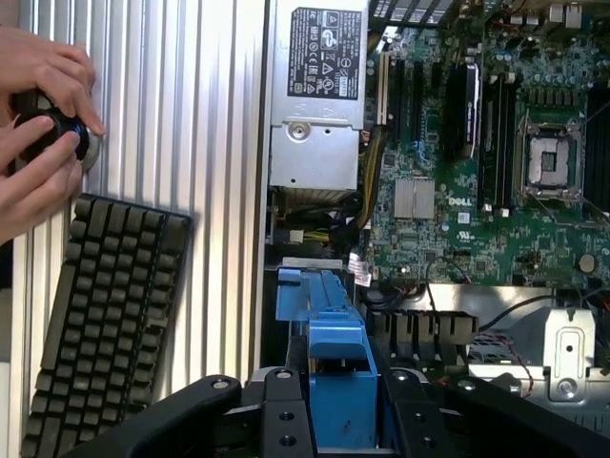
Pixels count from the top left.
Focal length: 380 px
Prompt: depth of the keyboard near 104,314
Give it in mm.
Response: I'd estimate 399 millimeters.

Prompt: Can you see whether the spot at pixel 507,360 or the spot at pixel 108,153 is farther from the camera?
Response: Farther: the spot at pixel 108,153

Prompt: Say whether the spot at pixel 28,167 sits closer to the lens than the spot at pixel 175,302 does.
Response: yes

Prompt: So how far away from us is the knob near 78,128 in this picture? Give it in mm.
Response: Around 398 millimeters.

